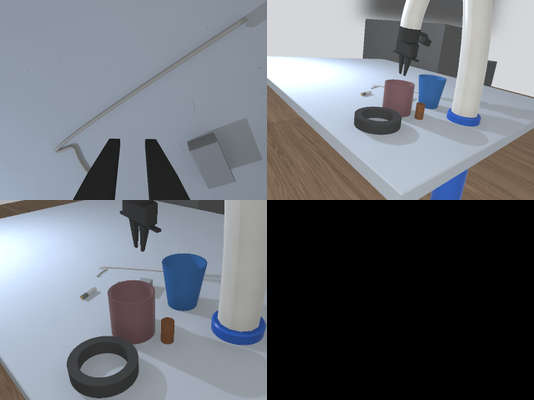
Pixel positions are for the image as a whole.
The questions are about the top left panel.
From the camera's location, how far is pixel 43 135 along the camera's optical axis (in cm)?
21.8

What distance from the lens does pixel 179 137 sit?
0.646 ft

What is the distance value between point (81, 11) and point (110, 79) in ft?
0.210

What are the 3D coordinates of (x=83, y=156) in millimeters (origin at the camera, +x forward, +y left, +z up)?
(221, 57, -65)

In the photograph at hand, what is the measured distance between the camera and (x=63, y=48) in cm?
18.0

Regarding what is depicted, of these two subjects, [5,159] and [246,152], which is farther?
[5,159]

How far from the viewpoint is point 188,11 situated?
157 mm

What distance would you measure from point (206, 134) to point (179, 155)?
0.037m

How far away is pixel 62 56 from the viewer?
18.3 centimetres

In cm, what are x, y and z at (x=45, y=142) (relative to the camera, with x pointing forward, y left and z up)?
(22.1, 10.1, -4.8)

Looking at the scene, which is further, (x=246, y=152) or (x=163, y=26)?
(x=246, y=152)

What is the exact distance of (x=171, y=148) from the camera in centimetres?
20.2

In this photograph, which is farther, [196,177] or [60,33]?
[196,177]

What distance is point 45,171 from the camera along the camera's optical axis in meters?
0.236

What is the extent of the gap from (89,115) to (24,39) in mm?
95

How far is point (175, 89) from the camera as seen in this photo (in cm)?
18.0
